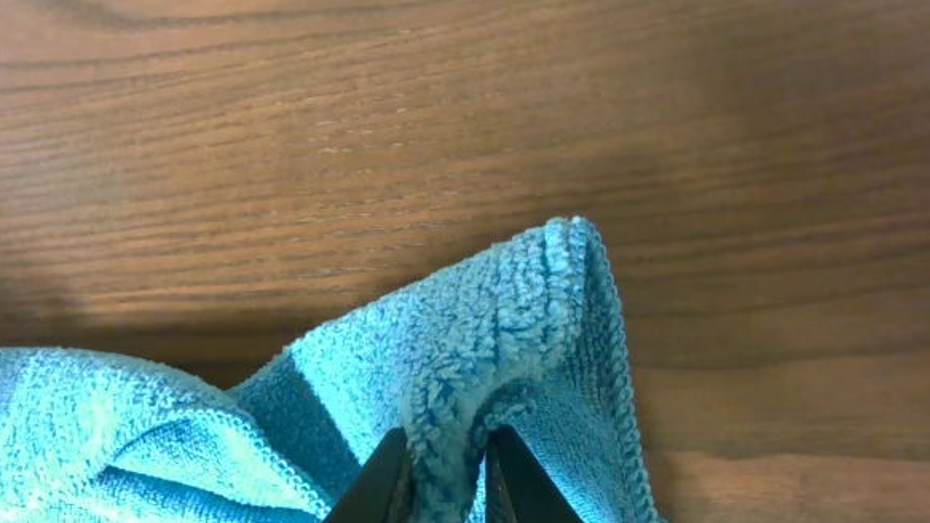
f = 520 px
Question: does the cloth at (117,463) fall within 82mm of gripper tips
Options: Yes | No
Answer: No

